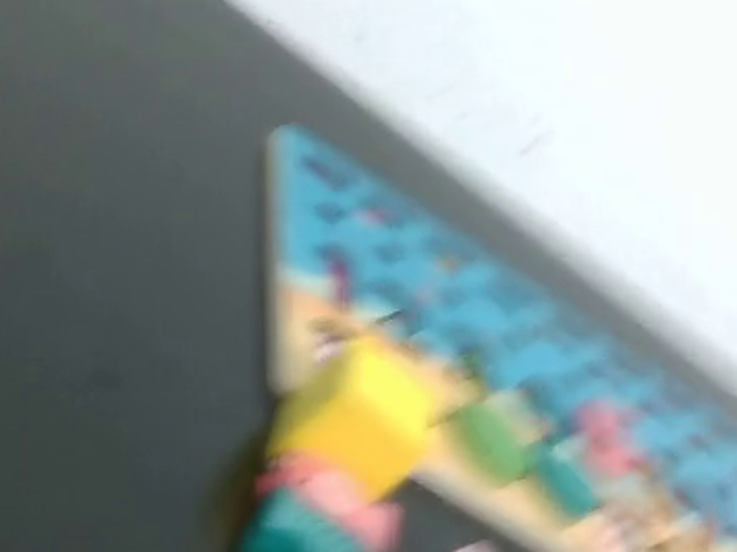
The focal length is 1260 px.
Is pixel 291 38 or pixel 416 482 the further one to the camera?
pixel 291 38

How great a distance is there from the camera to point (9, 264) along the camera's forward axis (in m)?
0.348

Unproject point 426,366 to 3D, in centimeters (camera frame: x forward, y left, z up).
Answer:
(47.8, -2.2, -3.4)

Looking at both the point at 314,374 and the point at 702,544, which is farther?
the point at 702,544

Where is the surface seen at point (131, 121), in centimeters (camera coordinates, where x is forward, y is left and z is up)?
(46.7, 8.7, 5.7)

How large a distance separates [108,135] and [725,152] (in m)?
0.392

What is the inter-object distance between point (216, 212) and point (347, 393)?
0.119 meters

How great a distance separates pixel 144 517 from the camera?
0.312 m

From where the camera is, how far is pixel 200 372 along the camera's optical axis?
0.376 m

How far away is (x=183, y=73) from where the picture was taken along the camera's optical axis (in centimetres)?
53.2

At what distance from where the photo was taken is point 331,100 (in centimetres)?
63.9

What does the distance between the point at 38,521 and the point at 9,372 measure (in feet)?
0.153

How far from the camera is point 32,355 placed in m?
0.325

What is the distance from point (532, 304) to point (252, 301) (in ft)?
0.736

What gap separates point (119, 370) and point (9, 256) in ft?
0.145

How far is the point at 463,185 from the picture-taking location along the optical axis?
68.9cm

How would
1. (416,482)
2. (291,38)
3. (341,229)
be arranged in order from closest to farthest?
(416,482)
(341,229)
(291,38)

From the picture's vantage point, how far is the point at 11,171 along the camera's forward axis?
383 millimetres

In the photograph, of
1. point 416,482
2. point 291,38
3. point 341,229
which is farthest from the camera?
point 291,38

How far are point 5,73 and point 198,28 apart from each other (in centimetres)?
17.1

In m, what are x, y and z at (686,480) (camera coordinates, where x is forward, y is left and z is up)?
(0.588, -0.148, -0.095)

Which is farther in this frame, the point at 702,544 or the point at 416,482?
the point at 702,544

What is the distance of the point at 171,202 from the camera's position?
441mm
